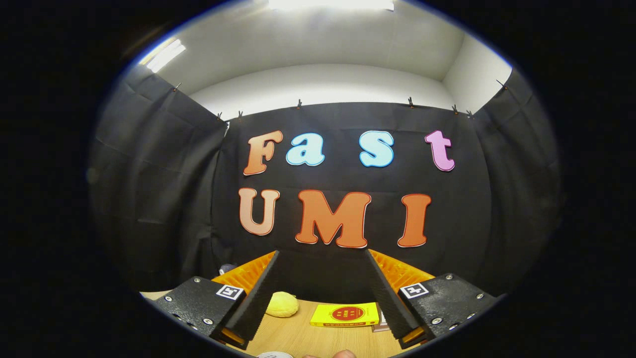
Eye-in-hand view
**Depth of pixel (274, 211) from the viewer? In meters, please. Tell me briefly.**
0.86m or so.

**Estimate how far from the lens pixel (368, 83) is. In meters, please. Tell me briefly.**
Looks like 1.83m.

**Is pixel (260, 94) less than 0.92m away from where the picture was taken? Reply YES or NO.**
NO

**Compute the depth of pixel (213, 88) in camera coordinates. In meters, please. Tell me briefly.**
Around 2.36m.

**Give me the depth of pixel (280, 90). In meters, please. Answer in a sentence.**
That's 2.03m.

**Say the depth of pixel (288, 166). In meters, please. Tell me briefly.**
About 0.92m from the camera.

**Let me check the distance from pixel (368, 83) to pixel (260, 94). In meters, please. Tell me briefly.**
approx 1.66m

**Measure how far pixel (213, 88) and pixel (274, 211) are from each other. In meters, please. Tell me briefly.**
approx 3.72m

